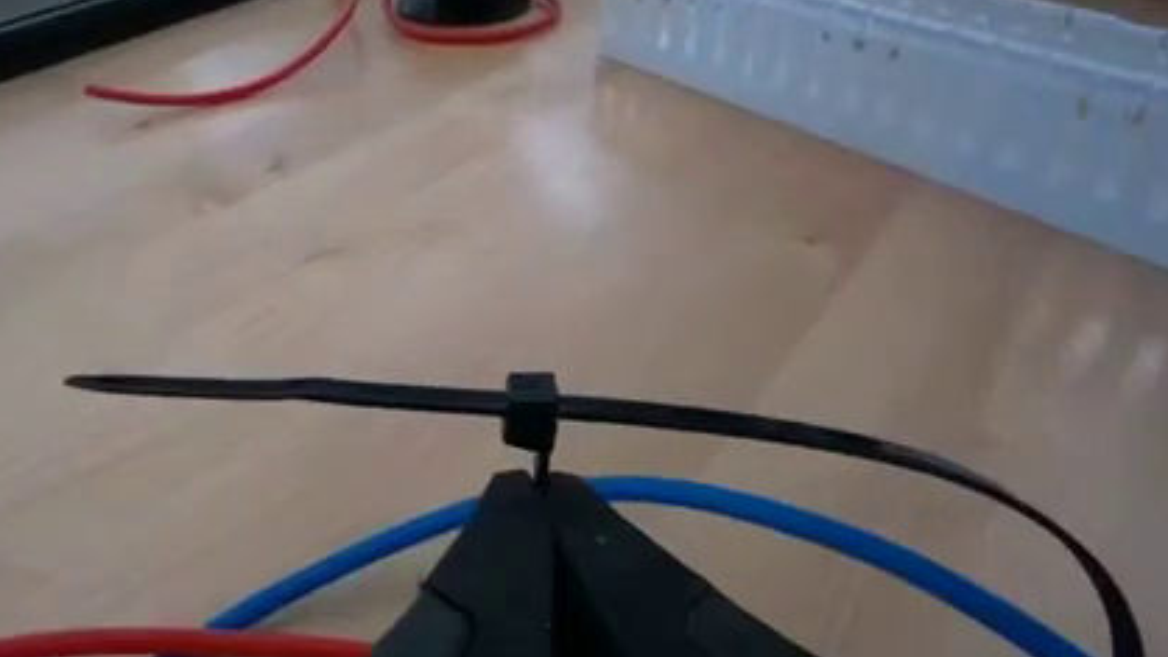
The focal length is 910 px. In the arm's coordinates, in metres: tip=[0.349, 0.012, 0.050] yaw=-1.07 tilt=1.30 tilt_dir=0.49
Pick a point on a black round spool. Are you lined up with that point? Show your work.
Black round spool: pixel (465, 1)
Spot straight below the gripper: (551, 521)
Offset right in the image ≈ -0.012 m
Offset up in the image ≈ 0.380 m
Image right, in the arm's axes = (cos(yaw), sin(yaw)) = (cos(-1.07), sin(-1.07)) = (0.480, -0.877)
Image up, in the arm's axes = (-sin(yaw), cos(yaw)) = (0.877, 0.480)
Move = offset right × image right + offset up × image up = -0.012 × (0.480, -0.877) + 0.380 × (0.877, 0.480) = (0.328, 0.193) m
Goal = tip + move = (0.349, 0.012) + (0.328, 0.193) = (0.677, 0.205) m
Distance to move = √(0.328² + 0.193²) = 0.381 m
Lined up (within 0.02 m)? 0.381 ≥ 0.02, so no
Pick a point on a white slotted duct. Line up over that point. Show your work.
White slotted duct: pixel (1152, 135)
Spot straight below the gripper: (551, 521)
Offset right in the image ≈ 0.173 m
Offset up in the image ≈ 0.154 m
Image right, in the arm's axes = (cos(yaw), sin(yaw)) = (cos(-1.07), sin(-1.07)) = (0.480, -0.877)
Image up, in the arm's axes = (-sin(yaw), cos(yaw)) = (0.877, 0.480)
Move = offset right × image right + offset up × image up = 0.173 × (0.480, -0.877) + 0.154 × (0.877, 0.480) = (0.218, -0.078) m
Goal = tip + move = (0.349, 0.012) + (0.218, -0.078) = (0.567, -0.066) m
Distance to move = √(0.218² + (-0.078)²) = 0.232 m
Lined up before moving (within 0.02 m)? 0.232 ≥ 0.02, so no
